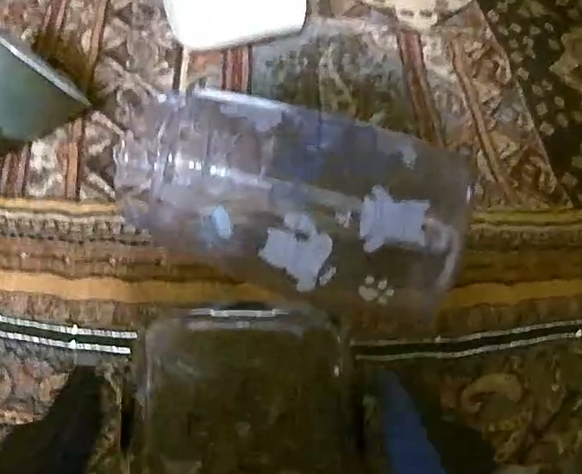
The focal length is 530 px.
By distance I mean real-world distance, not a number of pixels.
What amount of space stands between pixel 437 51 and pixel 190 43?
0.147 m

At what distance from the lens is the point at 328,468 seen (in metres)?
0.104

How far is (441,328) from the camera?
0.218 metres

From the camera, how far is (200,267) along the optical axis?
0.219 m

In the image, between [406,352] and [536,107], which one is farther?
[536,107]

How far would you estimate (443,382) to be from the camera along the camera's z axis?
0.677 ft

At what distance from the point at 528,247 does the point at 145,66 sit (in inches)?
8.72

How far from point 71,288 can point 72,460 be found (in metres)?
0.132

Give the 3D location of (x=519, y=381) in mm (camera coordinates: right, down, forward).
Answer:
(100, 62, 209)

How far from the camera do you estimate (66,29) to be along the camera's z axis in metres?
0.284

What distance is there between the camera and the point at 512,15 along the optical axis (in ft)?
1.103

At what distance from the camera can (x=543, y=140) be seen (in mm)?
279

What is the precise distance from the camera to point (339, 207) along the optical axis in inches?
6.47

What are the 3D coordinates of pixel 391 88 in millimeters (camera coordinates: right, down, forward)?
(56, -80, 277)

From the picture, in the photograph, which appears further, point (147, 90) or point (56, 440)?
point (147, 90)

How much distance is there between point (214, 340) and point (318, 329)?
0.024 metres

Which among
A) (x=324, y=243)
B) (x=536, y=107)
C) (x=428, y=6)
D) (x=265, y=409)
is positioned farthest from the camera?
(x=428, y=6)

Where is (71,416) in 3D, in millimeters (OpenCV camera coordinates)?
(-43, 36, 94)

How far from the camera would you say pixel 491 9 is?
1.103 ft

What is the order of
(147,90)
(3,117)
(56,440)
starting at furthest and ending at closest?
(147,90) > (3,117) > (56,440)

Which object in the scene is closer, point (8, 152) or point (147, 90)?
point (8, 152)

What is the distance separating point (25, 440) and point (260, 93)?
0.726ft

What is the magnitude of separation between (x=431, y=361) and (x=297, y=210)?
93 mm
